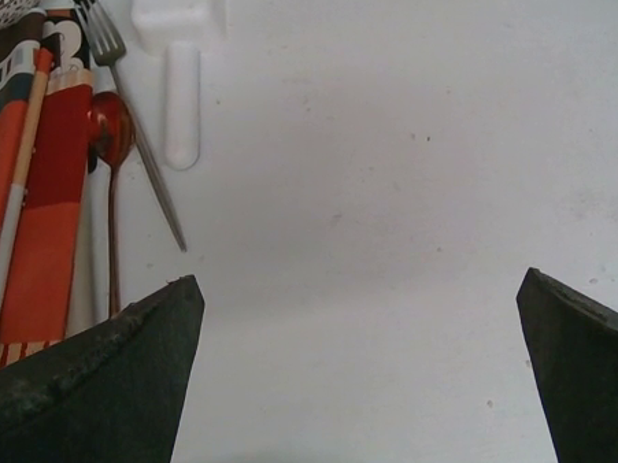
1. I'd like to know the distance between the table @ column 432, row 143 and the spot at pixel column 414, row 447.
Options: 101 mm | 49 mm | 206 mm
206 mm
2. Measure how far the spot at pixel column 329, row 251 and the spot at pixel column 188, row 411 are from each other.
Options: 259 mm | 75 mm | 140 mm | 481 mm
140 mm
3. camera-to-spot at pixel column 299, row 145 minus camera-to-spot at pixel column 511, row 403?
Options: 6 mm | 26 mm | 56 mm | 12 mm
56 mm
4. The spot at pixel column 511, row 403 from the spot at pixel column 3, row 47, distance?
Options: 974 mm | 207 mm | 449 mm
449 mm
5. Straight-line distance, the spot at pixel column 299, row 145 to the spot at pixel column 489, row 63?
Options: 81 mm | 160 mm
160 mm
